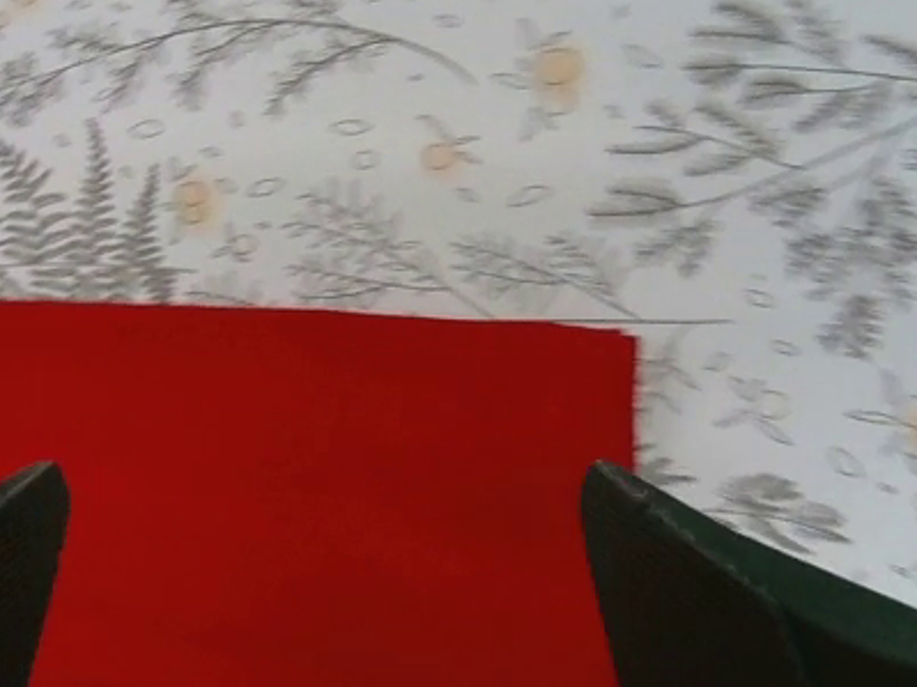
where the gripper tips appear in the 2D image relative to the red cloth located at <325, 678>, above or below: above
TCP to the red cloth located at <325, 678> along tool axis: 1.7cm
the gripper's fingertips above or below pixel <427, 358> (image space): below
